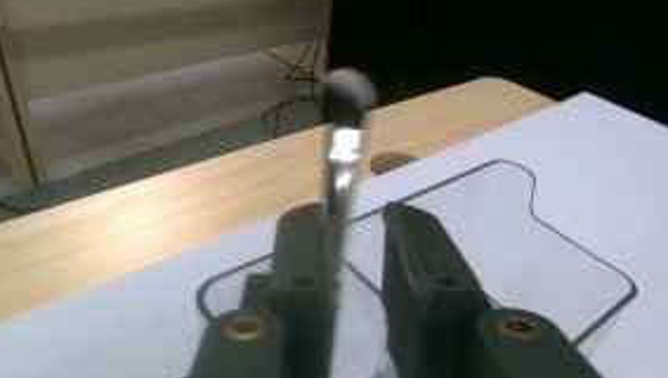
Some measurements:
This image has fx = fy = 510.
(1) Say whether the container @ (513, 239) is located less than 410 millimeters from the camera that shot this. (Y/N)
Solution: Y.
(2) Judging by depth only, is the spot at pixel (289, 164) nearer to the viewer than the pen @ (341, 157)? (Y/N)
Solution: N.
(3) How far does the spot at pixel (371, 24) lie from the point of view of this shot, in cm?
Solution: 134.4 centimeters.
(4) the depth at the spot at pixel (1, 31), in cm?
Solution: 111.2 centimeters.
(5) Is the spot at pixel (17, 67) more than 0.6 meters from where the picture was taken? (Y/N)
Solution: Y.
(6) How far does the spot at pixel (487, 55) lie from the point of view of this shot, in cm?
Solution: 123.3 centimeters.
